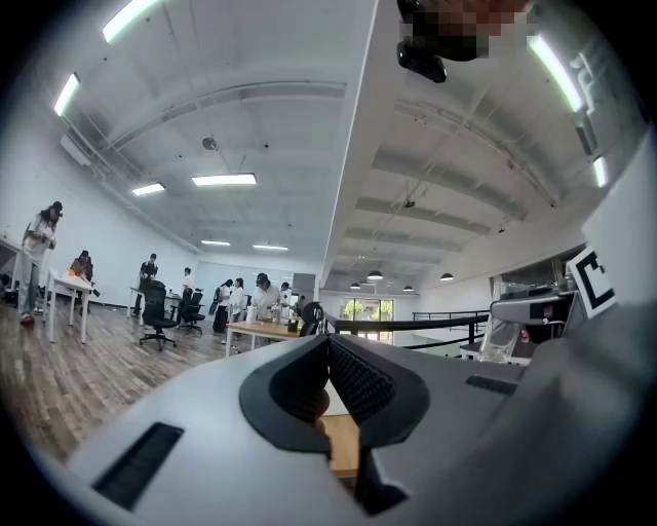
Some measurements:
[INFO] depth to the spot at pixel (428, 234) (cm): 498
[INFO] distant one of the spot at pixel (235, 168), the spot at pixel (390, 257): spot at pixel (390, 257)
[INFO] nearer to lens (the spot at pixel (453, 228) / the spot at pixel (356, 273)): spot at pixel (453, 228)
